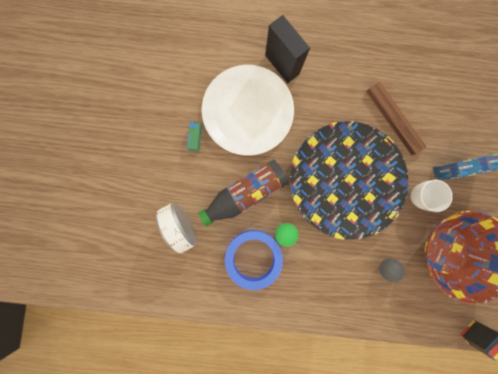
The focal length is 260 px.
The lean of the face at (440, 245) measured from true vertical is 90°.
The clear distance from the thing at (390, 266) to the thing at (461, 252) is 3.5 centimeters.
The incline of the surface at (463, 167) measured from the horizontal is 1°.
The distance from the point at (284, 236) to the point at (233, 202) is 10.8 centimeters.
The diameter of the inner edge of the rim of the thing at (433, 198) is 5.4 centimeters.
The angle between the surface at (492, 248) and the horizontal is 58°.
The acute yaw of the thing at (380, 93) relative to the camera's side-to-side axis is 56°.
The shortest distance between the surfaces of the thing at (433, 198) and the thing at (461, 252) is 1.4 centimeters.
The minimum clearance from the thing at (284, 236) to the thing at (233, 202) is 5.7 centimeters.
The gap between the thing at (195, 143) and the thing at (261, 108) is 0.6 centimeters.
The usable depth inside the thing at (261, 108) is 1.0 centimeters.
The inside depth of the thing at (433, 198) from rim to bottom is 4.1 centimeters.
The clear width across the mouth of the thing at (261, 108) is 17.3 centimeters.
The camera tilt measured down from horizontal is 87°.
